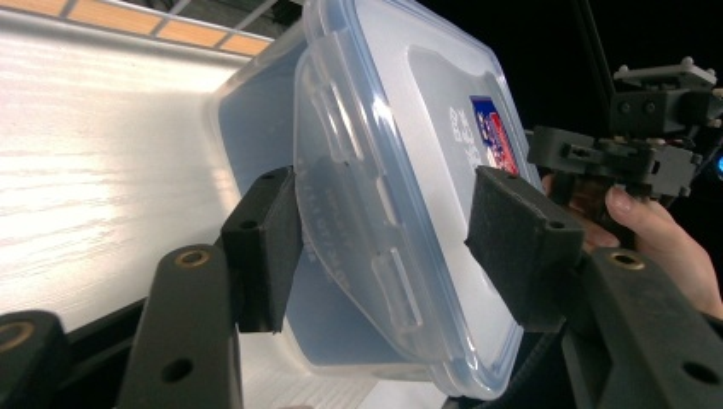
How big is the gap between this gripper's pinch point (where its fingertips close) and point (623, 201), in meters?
0.195

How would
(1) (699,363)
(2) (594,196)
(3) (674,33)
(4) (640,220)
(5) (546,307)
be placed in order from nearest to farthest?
(1) (699,363)
(5) (546,307)
(4) (640,220)
(2) (594,196)
(3) (674,33)

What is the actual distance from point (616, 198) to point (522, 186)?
0.207 metres

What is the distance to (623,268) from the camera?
52 millimetres

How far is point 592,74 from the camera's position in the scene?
1.105 m

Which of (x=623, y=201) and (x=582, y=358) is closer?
(x=582, y=358)

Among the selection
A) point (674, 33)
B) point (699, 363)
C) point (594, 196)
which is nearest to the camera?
point (699, 363)

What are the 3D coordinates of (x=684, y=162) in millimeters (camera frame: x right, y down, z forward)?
(206, -26, 232)

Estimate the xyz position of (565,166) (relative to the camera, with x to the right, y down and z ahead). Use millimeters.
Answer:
(124, -23, 222)

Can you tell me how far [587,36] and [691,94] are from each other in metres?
1.064

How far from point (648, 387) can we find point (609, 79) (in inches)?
52.09

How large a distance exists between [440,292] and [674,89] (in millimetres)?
278

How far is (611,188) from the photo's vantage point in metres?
0.238

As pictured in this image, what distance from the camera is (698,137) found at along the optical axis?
25.8 cm

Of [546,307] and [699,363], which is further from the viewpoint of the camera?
[546,307]

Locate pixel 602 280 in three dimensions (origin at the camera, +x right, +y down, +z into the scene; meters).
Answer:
(0.033, 0.011, 0.050)

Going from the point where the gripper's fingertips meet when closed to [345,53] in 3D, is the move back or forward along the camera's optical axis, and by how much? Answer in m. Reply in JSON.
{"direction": "back", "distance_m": 0.033}

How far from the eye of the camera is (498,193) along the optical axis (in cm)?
7.4

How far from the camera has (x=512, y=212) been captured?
0.224 ft

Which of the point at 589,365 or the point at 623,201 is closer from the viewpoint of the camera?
the point at 589,365

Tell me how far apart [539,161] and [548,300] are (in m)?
0.180

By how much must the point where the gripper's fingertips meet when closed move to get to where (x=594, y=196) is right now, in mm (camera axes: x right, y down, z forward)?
(159, -12, 152)

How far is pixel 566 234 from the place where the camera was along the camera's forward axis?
5.8 cm

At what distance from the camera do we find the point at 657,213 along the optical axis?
0.232 metres

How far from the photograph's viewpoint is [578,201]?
0.900 ft
